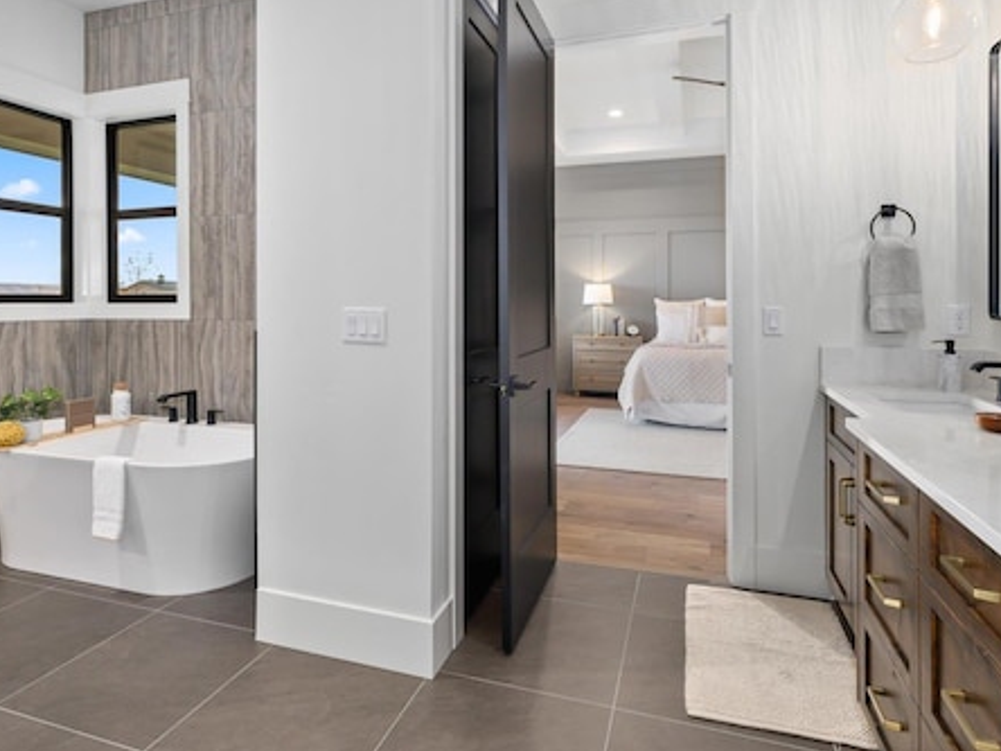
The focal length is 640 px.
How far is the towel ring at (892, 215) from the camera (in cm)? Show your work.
Endpoints: (868, 220), (916, 221)
Physical size ≈ 18.3 cm
Apparent size = √((916 - 868)² + (221 - 220)²) = 48 px
Distance = focal length × physical size / apparent size = 640 × 18.3 / 48 = 244.0 cm
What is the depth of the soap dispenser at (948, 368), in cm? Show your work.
Endpoints: (950, 339), (950, 392)
Physical size ≈ 19.4 cm
Apparent size = 392 - 339 = 53 px
Distance = focal length × physical size / apparent size = 640 × 19.4 / 53 = 234.3 cm
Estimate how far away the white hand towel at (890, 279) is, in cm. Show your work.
Endpoints: (890, 236), (896, 334)
Physical size ≈ 37.2 cm
Apparent size = √((896 - 890)² + (334 - 236)²) = 98 px
Distance = focal length × physical size / apparent size = 640 × 37.2 / 98 = 242.9 cm
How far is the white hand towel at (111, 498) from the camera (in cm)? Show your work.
Endpoints: (109, 456), (105, 540)
Physical size ≈ 33.6 cm
Apparent size = √((109 - 105)² + (540 - 456)²) = 84 px
Distance = focal length × physical size / apparent size = 640 × 33.6 / 84 = 256.0 cm
